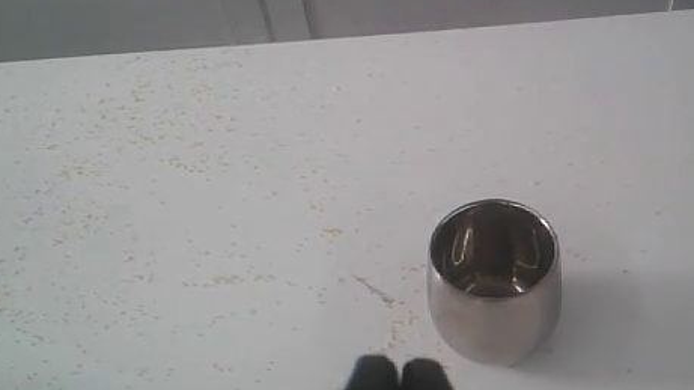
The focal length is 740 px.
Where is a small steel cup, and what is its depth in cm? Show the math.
Pixel: (494, 249)
Edge pixels: (494, 199), (494, 363)
Apparent size = 363 - 199 = 164 px
Actual size ~ 9.5 cm
Distance = focal length * actual size / apparent size = 740 * 9.5 / 164 = 42.9 cm
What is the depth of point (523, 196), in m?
0.52
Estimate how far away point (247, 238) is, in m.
0.53
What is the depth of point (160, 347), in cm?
47.6
